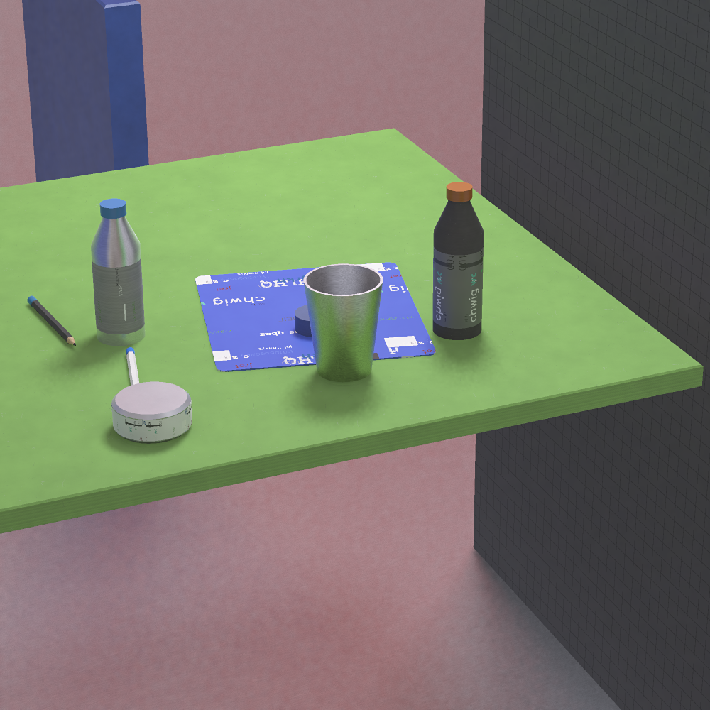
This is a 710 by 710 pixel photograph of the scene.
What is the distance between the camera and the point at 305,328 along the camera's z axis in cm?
243.4

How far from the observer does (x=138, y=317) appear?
2419 millimetres

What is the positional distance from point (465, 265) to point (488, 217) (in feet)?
1.284

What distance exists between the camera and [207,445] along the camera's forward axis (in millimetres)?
2203

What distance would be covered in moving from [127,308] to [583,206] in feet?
2.552

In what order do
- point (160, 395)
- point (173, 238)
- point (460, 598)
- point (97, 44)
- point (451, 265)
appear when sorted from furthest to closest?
point (97, 44)
point (460, 598)
point (173, 238)
point (451, 265)
point (160, 395)

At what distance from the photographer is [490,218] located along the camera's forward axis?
9.076 ft

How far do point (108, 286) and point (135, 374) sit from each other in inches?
4.75

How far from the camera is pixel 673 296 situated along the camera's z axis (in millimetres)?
2708

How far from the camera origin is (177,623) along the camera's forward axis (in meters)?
3.287

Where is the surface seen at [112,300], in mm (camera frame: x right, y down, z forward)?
(-280, -63, 2397)

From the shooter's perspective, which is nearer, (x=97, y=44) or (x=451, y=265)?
(x=451, y=265)

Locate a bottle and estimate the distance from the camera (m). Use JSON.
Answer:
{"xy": [458, 267], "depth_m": 2.389}

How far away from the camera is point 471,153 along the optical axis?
517.6cm

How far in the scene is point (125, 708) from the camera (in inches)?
121.33

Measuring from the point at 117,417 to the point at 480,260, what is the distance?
1.559 feet

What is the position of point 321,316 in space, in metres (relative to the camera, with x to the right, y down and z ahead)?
(-0.036, -0.043, 2.292)

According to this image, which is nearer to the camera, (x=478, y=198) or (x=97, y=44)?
(x=478, y=198)
